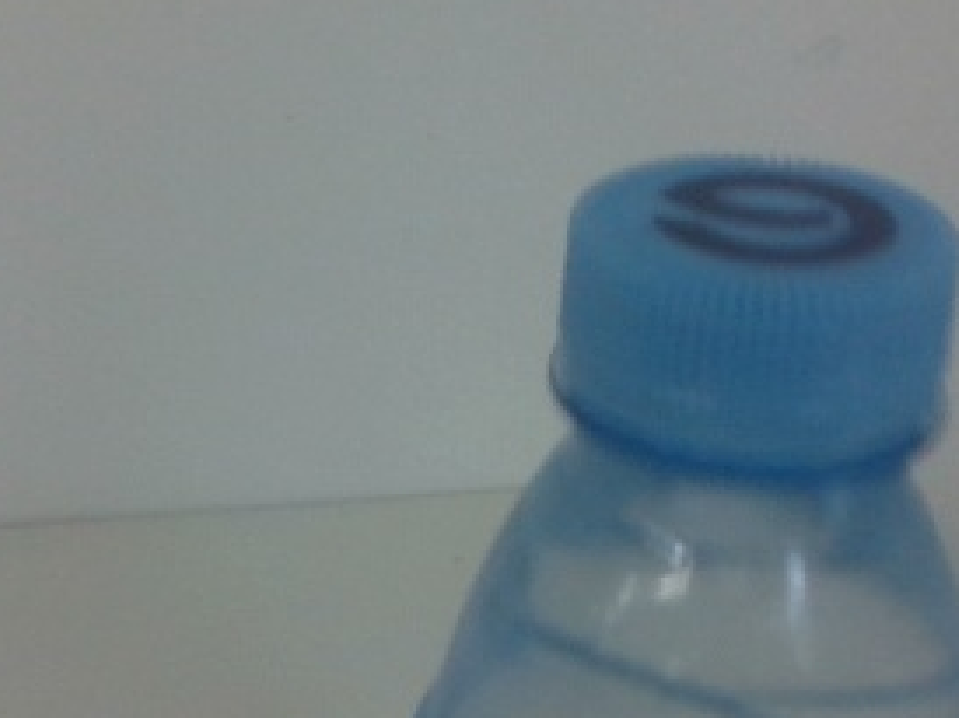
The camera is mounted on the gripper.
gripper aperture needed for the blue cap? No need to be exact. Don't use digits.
ten centimetres
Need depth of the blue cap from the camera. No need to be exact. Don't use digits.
thirty-nine centimetres
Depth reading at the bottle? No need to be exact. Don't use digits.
thirty-eight centimetres
